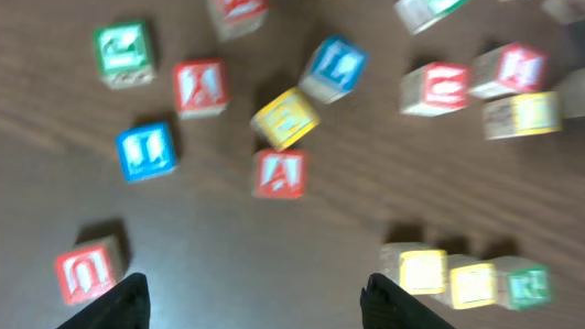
the blue-lettered wooden cube at (144, 143) fingertip range: 154 mm
the yellow picture cube at (284, 121) lateral offset relative to the gripper: 21 mm to the right
fingertip advance needed to reach the yellow picture cube at (284, 121): 156 mm
